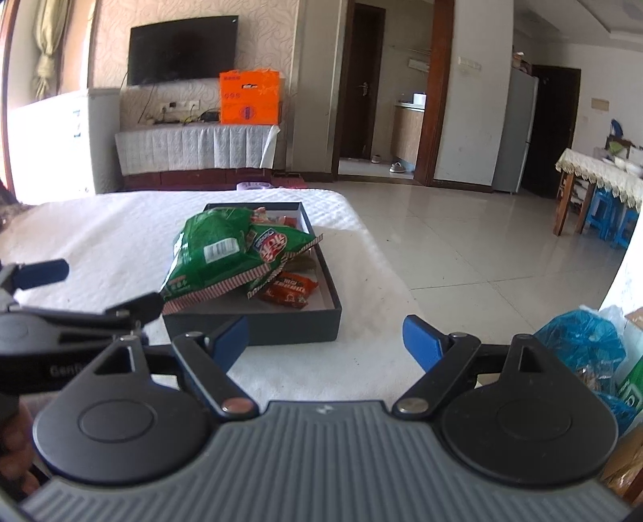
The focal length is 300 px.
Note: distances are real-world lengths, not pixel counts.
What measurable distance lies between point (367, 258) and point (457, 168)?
2.69 metres

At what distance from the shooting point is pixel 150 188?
1875 millimetres

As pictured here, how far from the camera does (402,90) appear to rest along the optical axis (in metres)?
3.31

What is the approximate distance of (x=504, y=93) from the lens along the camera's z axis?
236.0 cm

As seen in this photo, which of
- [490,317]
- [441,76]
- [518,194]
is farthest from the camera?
[518,194]

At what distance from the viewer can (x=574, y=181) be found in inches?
68.37

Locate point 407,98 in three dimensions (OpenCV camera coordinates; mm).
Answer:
(1021, -1895, 3367)

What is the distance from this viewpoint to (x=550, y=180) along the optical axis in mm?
3177

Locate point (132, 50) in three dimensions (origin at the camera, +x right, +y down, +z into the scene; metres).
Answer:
(-1.530, -1.545, 1.573)

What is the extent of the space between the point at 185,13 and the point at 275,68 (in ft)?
3.04

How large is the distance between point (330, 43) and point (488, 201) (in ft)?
6.54

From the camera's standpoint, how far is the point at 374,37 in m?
2.94

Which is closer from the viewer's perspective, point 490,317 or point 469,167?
point 490,317

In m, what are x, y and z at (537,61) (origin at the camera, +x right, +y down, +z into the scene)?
(3.226, -2.857, 3.030)

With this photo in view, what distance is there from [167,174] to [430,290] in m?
1.83

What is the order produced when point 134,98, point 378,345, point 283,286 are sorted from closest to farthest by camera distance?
point 378,345 → point 283,286 → point 134,98

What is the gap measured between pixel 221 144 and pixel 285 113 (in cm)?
62.7

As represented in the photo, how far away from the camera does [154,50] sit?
1.64 metres

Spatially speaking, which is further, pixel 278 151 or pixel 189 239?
pixel 278 151

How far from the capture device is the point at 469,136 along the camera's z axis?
2534mm

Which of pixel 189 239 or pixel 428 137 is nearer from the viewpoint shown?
pixel 189 239

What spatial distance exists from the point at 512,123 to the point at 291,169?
2.38 metres

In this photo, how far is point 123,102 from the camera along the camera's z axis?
180.6 centimetres
